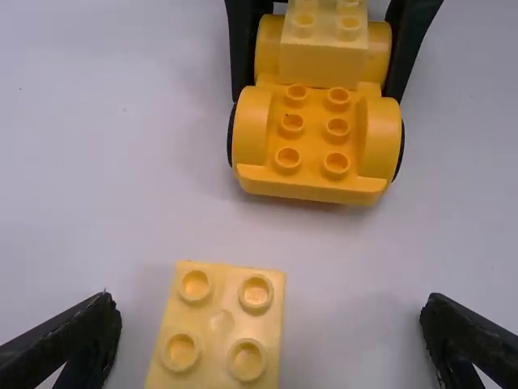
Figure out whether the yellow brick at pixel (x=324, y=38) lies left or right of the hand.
For the yellow brick at pixel (x=324, y=38), it's right.

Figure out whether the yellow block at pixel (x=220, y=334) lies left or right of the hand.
For the yellow block at pixel (x=220, y=334), it's left.

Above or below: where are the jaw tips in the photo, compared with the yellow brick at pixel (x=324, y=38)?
The jaw tips appear below the yellow brick at pixel (x=324, y=38) in the photo.

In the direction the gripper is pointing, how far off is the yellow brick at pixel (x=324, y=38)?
2.3 in along the approach axis.

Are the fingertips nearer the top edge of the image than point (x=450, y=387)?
Yes.

